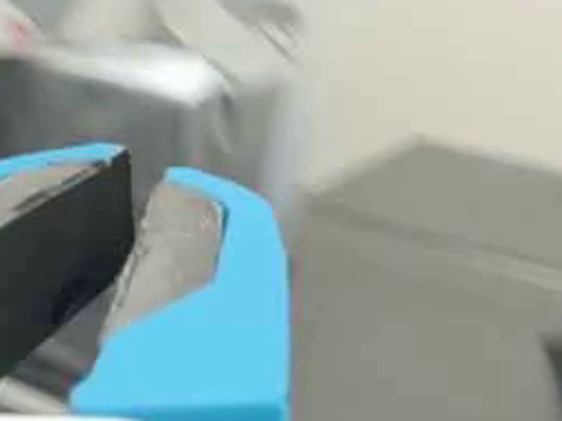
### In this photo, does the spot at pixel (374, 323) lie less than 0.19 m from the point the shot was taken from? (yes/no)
No

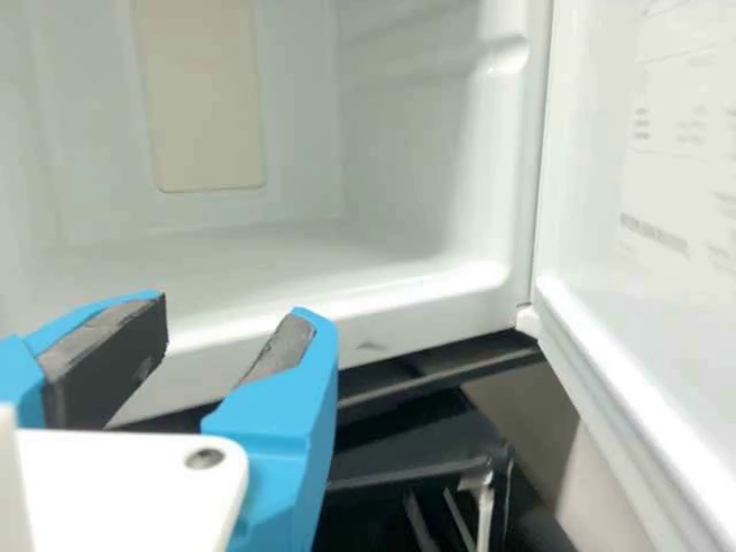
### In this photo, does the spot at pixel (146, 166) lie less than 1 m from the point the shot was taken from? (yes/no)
Yes

